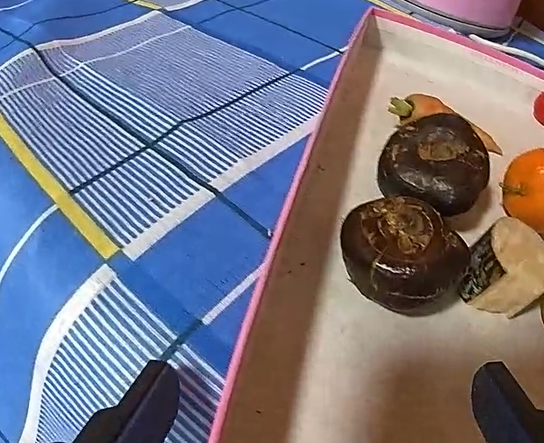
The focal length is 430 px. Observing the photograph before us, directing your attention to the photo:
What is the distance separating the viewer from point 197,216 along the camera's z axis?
162mm

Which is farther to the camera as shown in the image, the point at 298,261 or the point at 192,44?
the point at 192,44

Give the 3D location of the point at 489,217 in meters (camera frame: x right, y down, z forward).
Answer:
(0.099, -0.003, 0.181)

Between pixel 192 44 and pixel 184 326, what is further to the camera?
pixel 192 44

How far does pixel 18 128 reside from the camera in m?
0.184

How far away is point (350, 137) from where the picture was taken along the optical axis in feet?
0.673

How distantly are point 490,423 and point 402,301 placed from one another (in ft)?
0.170

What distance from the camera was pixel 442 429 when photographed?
0.116m

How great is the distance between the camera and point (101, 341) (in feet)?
0.428

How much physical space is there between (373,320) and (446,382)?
0.033 metres

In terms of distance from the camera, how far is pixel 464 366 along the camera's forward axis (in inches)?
5.16

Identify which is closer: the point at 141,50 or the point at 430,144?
the point at 430,144

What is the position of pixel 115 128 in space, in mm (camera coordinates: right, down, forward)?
(-75, -44, 194)

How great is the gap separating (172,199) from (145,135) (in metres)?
0.045

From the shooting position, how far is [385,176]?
171mm

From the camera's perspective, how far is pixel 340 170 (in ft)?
0.616

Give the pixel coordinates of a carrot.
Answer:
[427,105]

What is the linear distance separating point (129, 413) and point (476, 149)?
156mm
